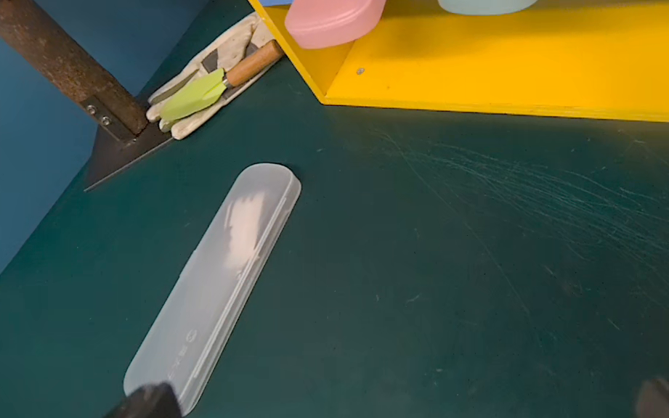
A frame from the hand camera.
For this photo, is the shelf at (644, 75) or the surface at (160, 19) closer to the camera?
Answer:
That would be the shelf at (644, 75).
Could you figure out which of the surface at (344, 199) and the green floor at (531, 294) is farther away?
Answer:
The surface at (344, 199) is the more distant one.
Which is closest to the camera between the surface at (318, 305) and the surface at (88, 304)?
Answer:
I'd say the surface at (318, 305).
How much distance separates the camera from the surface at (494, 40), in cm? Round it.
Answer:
About 47 centimetres from the camera.
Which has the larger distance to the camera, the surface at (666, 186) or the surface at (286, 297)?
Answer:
The surface at (286, 297), by depth.
